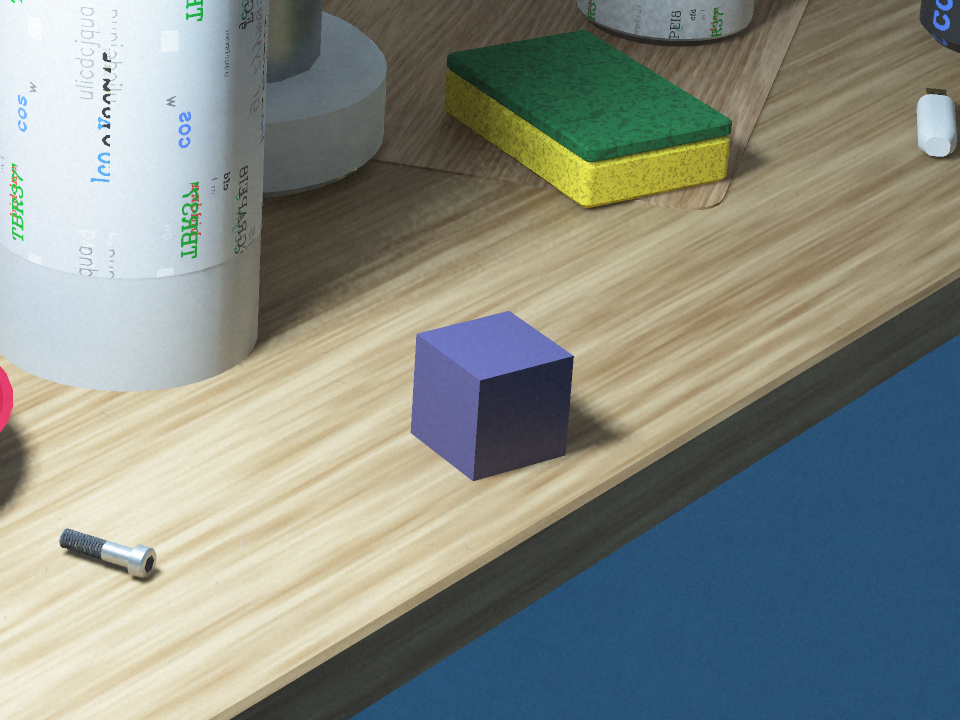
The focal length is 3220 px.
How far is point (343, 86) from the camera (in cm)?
116.5
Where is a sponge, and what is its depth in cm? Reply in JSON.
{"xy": [587, 118], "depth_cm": 118.0}
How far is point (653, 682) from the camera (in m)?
2.625
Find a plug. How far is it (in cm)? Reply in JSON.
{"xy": [936, 123], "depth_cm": 123.1}
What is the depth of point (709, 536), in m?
2.842
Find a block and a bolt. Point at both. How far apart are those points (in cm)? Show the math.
Block: pixel (491, 395), depth ≈ 97.5 cm
Bolt: pixel (111, 552), depth ≈ 92.3 cm
Gap across the image ≈ 11.8 cm
Depth gap = 97.5 − 92.3 = 5.2 cm
Total distance = √(gap across the image² + depth gap²) = √(11.8² + 5.2²) = 12.9 cm
